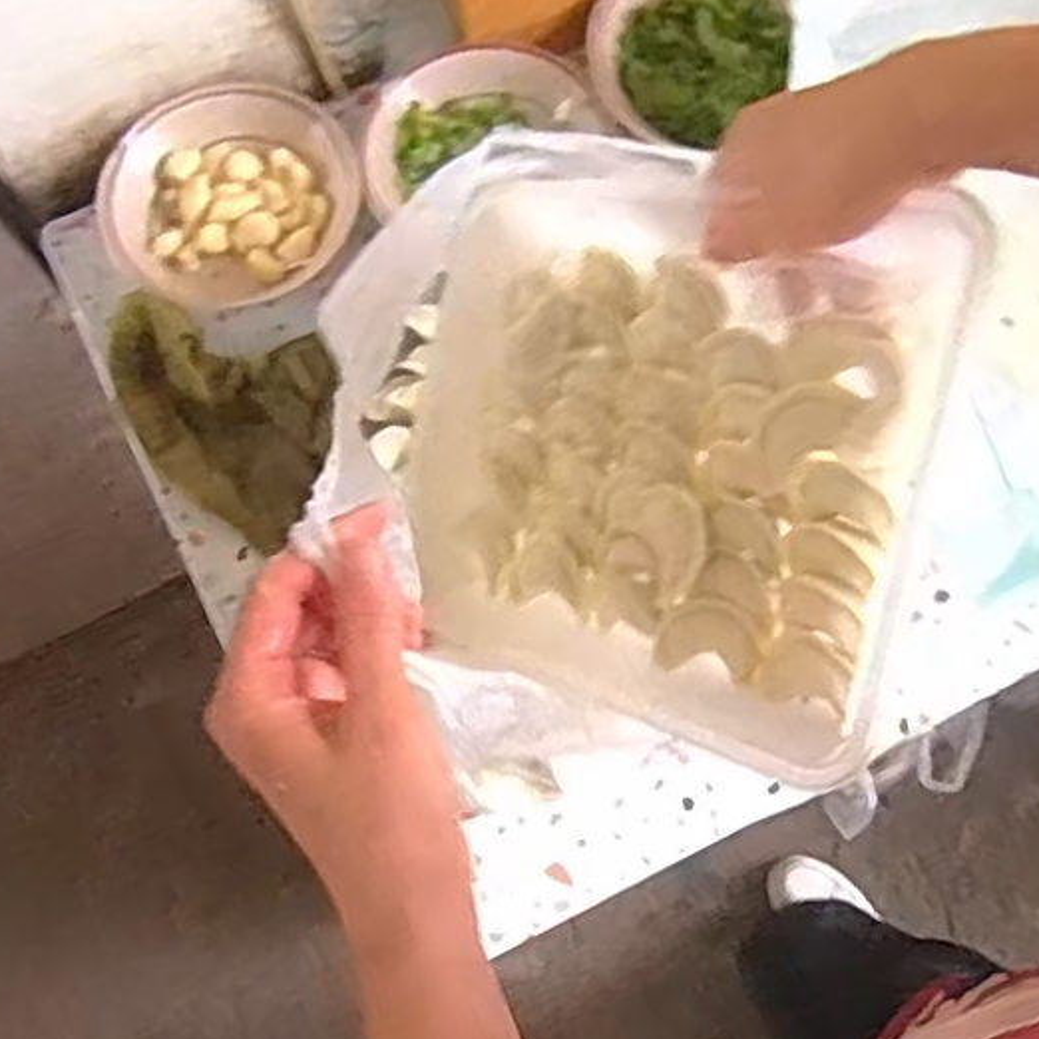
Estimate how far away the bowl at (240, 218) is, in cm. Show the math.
Edges: (95, 202), (363, 202)
Actual size ≈ 18.3 cm
Apparent size = 363 - 95 = 268 px
Focal length ≈ 1170 px
Depth = focal length · actual size / apparent size = 1170 · 18.3 / 268 = 79.9 cm
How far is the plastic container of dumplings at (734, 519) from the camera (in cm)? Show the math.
Edges: (946, 190), (795, 786)
Actual size ≈ 28.9 cm
Apparent size = √((946 - 795)² + (786 - 190)²) = 615 px
Depth = focal length · actual size / apparent size = 1170 · 28.9 / 615 = 55.0 cm
